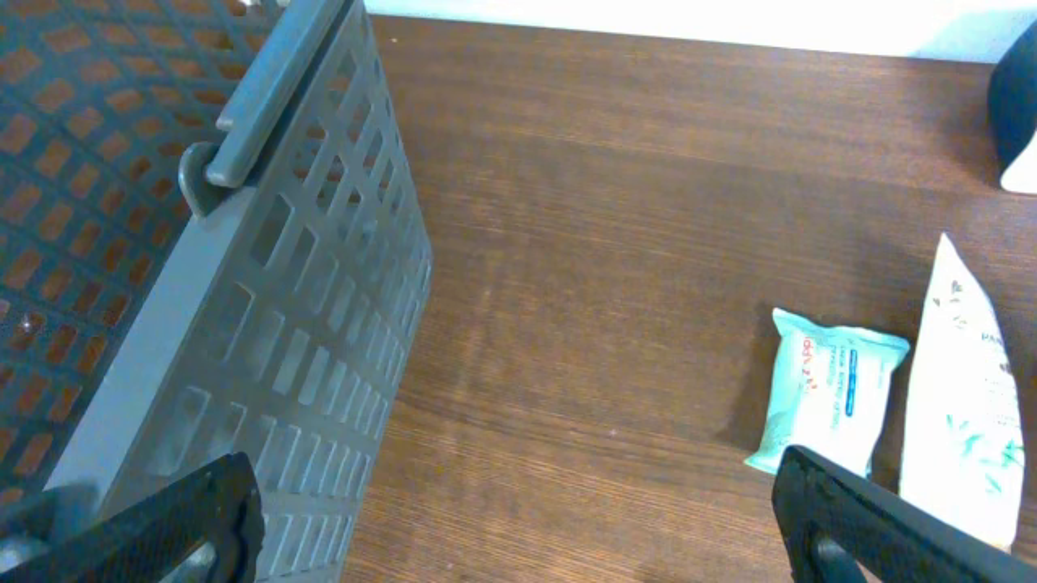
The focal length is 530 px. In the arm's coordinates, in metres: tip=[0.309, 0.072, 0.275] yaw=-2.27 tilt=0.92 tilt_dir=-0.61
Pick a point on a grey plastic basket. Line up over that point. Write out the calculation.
Grey plastic basket: pixel (250, 366)
Going straight down, the gripper lands at: (569, 532)
Offset right in the picture ≈ -0.107 m
Offset up in the picture ≈ 0.048 m
Picture right, in the arm's axes = (cos(yaw), sin(yaw)) = (cos(-2.27), sin(-2.27)) = (-0.644, -0.765)
Picture up, in the arm's axes = (-sin(yaw), cos(yaw)) = (0.765, -0.644)
Move = offset right · picture right + offset up · picture up = -0.107 · (-0.644, -0.765) + 0.048 · (0.765, -0.644) = (0.106, 0.051) m
Goal = tip + move = (0.309, 0.072) + (0.106, 0.051) = (0.415, 0.123) m
Distance to move = √(0.106² + 0.051²) = 0.118 m
Already lined up (within 0.02 m)? 0.118 ≥ 0.02, so no
